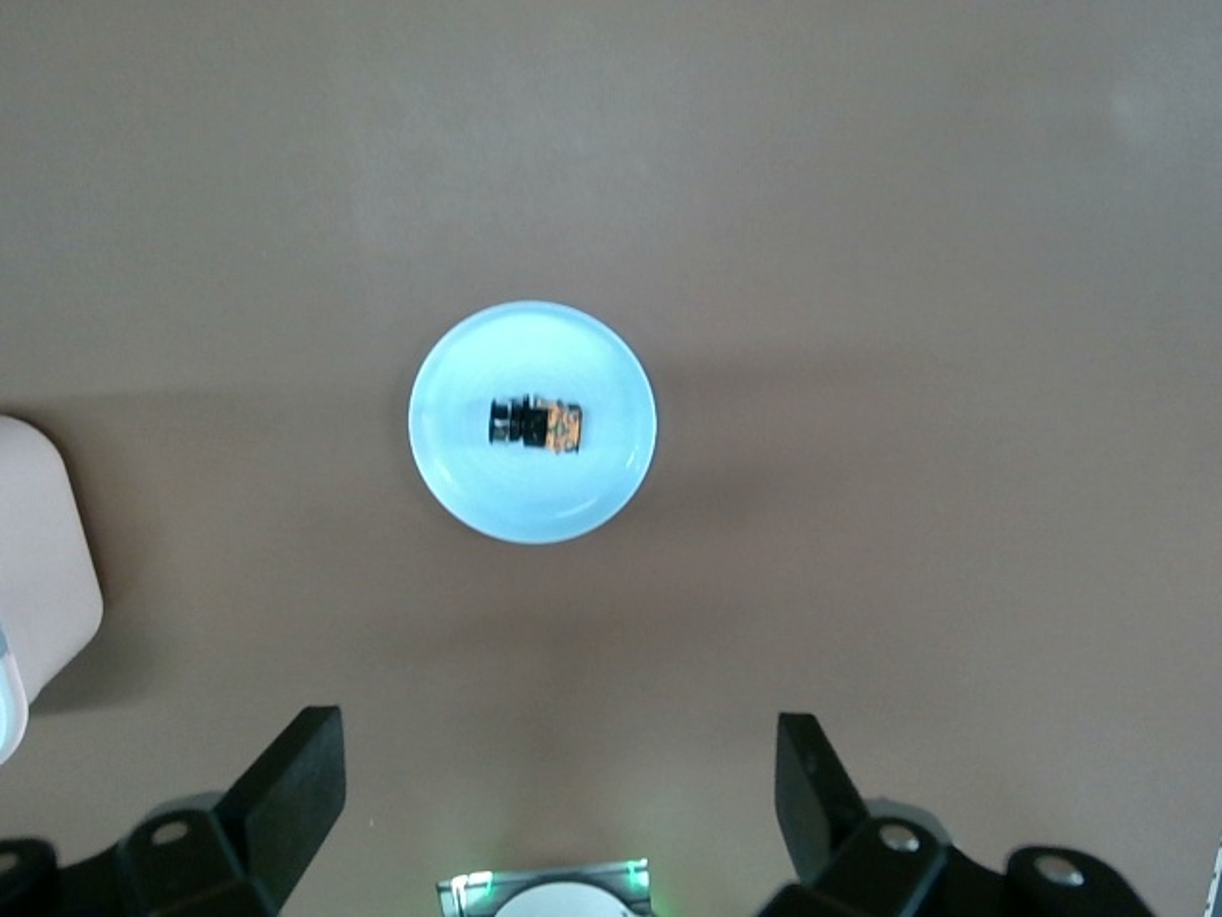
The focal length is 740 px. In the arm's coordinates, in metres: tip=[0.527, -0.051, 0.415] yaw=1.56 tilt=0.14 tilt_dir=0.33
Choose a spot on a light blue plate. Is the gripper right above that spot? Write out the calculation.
Light blue plate: pixel (520, 495)
Where the gripper would land: (569, 410)
Offset right in the image ~ -0.040 m
Offset up in the image ~ -0.071 m
Image right, in the arm's axes = (cos(yaw), sin(yaw)) = (cos(1.56), sin(1.56)) = (0.011, 1.000)
Image up, in the arm's axes = (-sin(yaw), cos(yaw)) = (-1.000, 0.011)
Move = offset right * image right + offset up * image up = -0.040 * (0.011, 1.000) + (-0.071) * (-1.000, 0.011) = (0.071, -0.041) m
New position = tip + move = (0.527, -0.051) + (0.071, -0.041) = (0.598, -0.092) m
Length of the move = sqrt(0.071**2 + (-0.041)**2) = 0.082 m
Lined up (within 0.02 m)? 0.082 >= 0.02, so no
